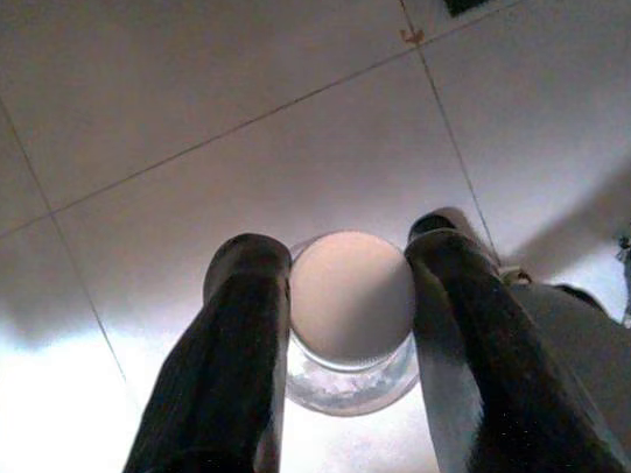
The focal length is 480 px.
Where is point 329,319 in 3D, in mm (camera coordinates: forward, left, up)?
(90, -3, -16)

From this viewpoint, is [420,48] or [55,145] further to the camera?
[55,145]

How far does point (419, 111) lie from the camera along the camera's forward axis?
0.582 metres

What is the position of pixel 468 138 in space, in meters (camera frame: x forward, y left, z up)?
(0.579, -0.188, 0.121)

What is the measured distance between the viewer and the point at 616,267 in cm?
57.2

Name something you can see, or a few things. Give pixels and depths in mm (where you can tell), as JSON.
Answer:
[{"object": "tiled floor", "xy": [173, 108], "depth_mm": 631}, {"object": "clear jar", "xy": [352, 317]}]

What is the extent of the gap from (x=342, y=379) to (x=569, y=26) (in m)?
0.596

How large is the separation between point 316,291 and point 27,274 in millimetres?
772

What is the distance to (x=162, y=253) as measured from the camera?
67.3 cm

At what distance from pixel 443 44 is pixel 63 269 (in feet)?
2.033

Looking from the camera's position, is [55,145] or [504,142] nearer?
[504,142]

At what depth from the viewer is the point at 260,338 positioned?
0.065 meters

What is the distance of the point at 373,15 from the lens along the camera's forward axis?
572 mm

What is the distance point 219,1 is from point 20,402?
69.7cm

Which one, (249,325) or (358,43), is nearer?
(249,325)

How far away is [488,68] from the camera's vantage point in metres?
0.562

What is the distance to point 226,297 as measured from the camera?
0.074 m

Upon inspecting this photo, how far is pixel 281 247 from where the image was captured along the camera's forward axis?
0.095 m
